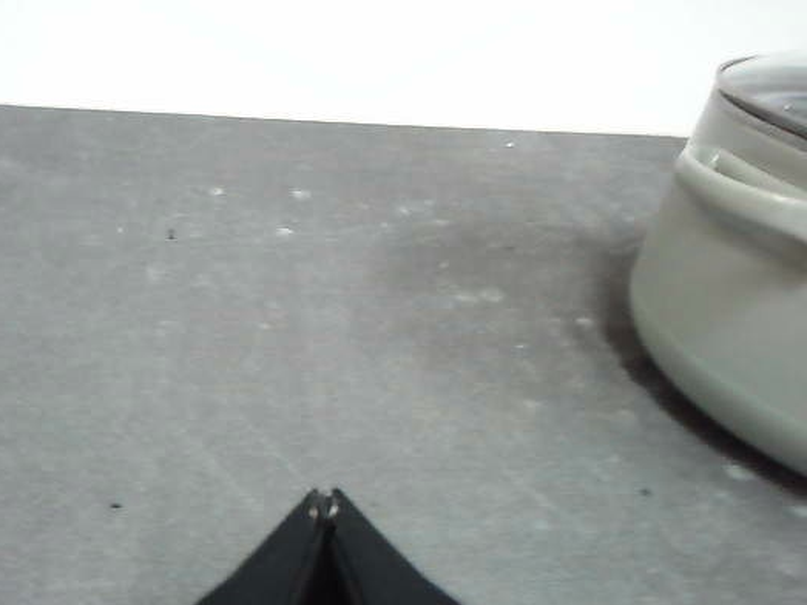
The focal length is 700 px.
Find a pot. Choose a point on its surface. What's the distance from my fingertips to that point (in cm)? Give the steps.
Where the fingertips would meet: pixel (324, 512), depth ~ 13.3 cm
Pot: pixel (730, 324), depth ~ 29.7 cm
Forward = object depth - fingertip depth = 29.7 - 13.3 = 16.4 cm
Right of the fingertips ~ 17.1 cm
Down from the fingertips ~ -4.6 cm
Distance = sqrt(forward**2 + right**2 + down**2) = sqrt(16.4**2 + 17.1**2 + (-4.6)**2) = 24.1 cm
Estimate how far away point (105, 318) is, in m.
0.38
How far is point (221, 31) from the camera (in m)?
0.66
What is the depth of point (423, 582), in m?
0.09
